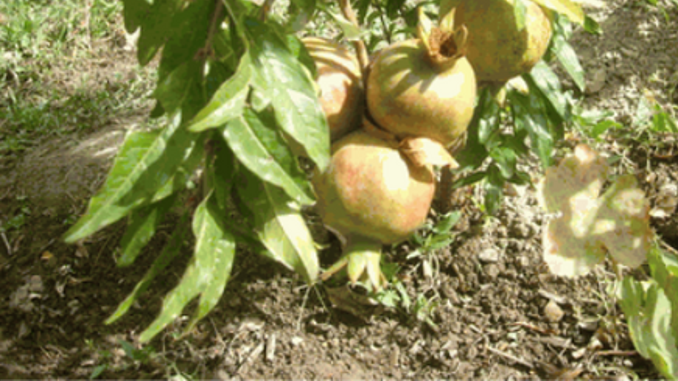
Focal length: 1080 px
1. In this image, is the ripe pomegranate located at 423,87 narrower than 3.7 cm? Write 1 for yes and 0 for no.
0
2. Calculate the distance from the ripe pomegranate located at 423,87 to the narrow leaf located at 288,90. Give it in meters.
0.108 m.
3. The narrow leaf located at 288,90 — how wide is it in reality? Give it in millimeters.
30 mm.
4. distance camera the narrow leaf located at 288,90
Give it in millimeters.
678 mm.
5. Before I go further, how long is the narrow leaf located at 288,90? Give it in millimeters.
102 mm.
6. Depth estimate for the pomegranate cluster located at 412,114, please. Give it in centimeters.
74.6 cm.
